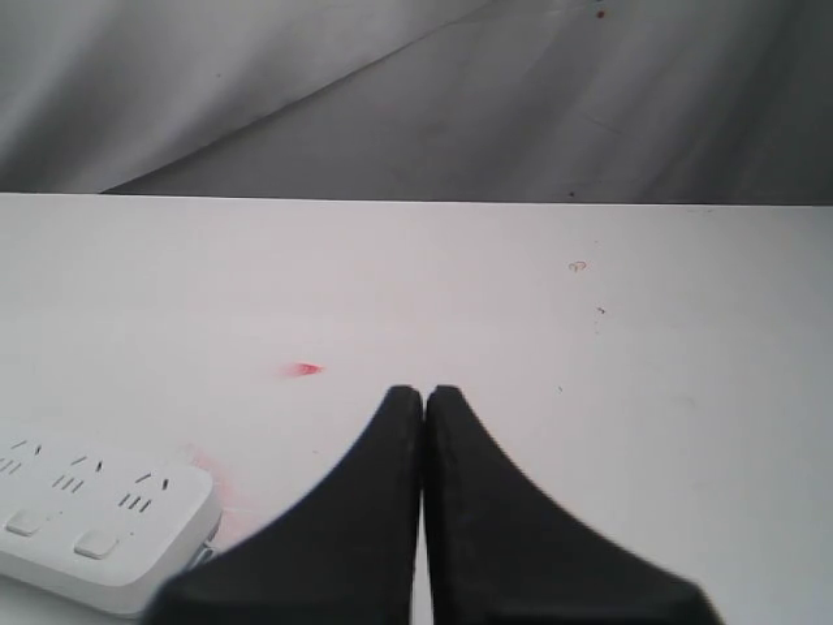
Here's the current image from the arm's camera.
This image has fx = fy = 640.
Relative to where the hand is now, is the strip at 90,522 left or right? Left
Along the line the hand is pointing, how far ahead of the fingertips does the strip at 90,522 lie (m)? 0.143 m
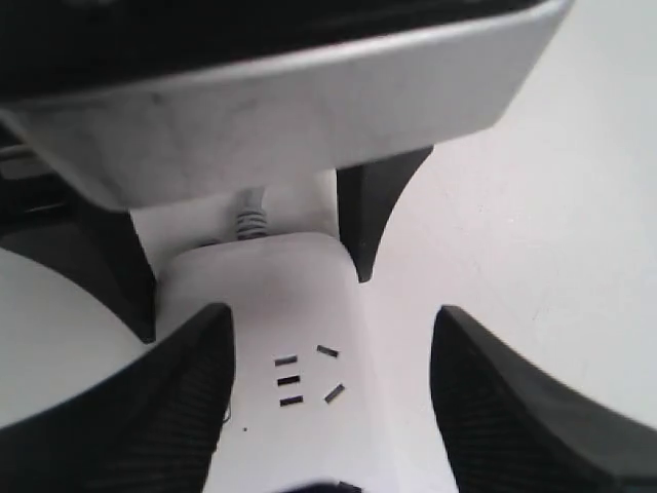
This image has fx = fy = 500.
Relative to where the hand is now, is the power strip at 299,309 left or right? Left
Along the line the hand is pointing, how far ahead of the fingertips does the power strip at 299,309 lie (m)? 0.052 m
